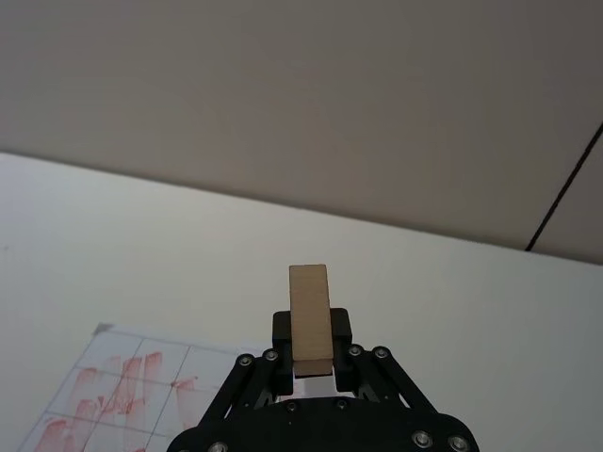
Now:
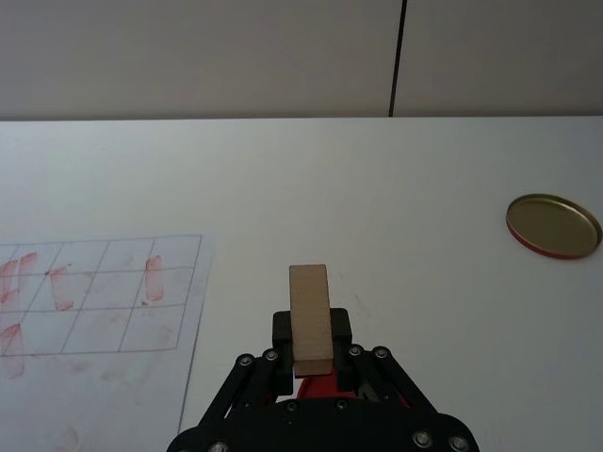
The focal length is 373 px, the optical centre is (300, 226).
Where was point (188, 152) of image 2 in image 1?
[321, 257]
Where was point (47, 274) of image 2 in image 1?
[173, 385]
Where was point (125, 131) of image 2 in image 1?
[253, 216]
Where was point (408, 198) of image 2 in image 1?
[574, 374]
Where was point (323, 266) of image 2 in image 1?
moved
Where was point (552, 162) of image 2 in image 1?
out of view
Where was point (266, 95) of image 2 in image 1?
[404, 206]
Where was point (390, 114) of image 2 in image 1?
[532, 248]
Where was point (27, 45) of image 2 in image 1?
[180, 119]
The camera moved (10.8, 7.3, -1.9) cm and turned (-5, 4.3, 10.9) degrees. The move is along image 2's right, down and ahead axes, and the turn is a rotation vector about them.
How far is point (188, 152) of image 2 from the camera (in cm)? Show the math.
Match in image 1: (321, 257)
Lens distortion: small
Without the rotation = (321, 257) rotated by (5, -4.3, -10.9) degrees = (295, 223)
Shift in x = 295 − 188 = 107 px
Pixels from centre = 295 − 300 = -5 px
Depth = (focal length × move right − pixels from centre × move ahead) / shift = (373 × 10.8 − (-5) × (-1.9)) / 107 = (4028.4 − 9.5) / 107 = 4018.9 / 107 = 37.6 cm
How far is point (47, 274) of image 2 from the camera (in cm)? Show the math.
Match in image 1: (173, 385)
Lens distortion: small
Without the rotation = (173, 385) rotated by (5, -4.3, -10.9) degrees = (176, 375)
Shift in x = 176 − 47 = 129 px
Pixels from centre = 176 − 300 = -124 px
Depth = (focal length × move right − pixels from centre × move ahead) / shift = (373 × 10.8 − (-124) × (-1.9)) / 129 = (4028.4 − 235.6) / 129 = 3792.8 / 129 = 29.4 cm
